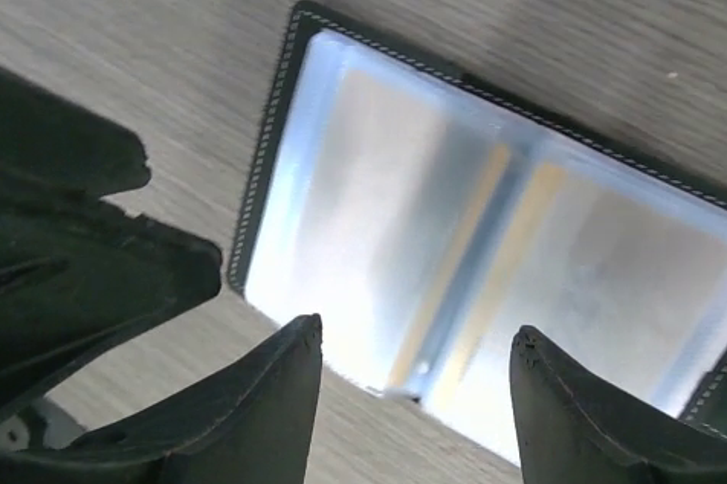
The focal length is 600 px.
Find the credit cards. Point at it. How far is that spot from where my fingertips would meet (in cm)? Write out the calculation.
Where the fingertips would meet: pixel (412, 337), depth ≈ 14.9 cm
Credit cards: pixel (378, 205), depth ≈ 17.9 cm
Ahead = object depth - fingertip depth = 17.9 - 14.9 = 3.0 cm
Right of the fingertips ≈ -1.1 cm
Down from the fingertips ≈ -3.6 cm
Straight-line distance = √(ahead² + right² + down²) = √(3.0² + (-1.1)² + (-3.6)²) = 4.8 cm
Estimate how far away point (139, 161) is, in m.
0.163
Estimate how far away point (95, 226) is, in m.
0.108
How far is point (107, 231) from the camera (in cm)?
10.9
